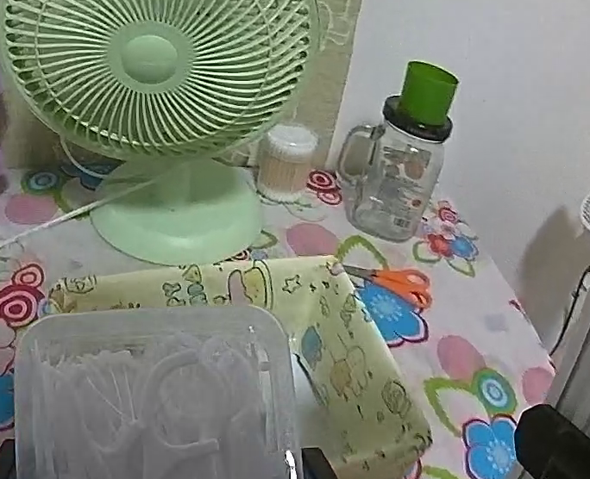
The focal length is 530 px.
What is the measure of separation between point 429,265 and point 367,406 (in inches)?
10.52

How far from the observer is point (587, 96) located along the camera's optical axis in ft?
2.346

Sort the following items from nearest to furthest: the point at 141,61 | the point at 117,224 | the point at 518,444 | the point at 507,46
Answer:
1. the point at 518,444
2. the point at 141,61
3. the point at 117,224
4. the point at 507,46

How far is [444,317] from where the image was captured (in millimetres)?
504

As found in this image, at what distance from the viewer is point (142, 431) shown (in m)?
0.100

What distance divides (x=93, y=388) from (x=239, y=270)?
0.245 m

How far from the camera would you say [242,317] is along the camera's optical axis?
12.1 centimetres

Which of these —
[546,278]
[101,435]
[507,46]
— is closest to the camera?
[101,435]

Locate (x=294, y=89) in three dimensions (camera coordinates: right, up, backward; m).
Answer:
(0.003, 0.107, -0.370)

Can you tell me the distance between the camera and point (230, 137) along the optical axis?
389 millimetres

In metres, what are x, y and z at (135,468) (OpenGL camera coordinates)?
(-0.031, -0.046, -0.096)

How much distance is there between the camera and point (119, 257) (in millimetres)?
468

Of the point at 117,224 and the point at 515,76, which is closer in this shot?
the point at 117,224

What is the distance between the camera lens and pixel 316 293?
0.382 metres

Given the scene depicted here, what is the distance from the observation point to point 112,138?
35.5cm

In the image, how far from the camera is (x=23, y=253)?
1.453 feet

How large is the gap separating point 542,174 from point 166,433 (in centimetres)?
83.3

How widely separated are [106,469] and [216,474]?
0.075ft

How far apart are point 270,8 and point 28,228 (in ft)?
1.057

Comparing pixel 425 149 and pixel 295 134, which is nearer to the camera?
pixel 425 149

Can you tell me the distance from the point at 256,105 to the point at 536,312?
3.013 ft

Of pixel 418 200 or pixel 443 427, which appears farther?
pixel 418 200

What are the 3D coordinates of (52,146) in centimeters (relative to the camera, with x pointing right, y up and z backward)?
(-26.6, 11.1, -54.6)
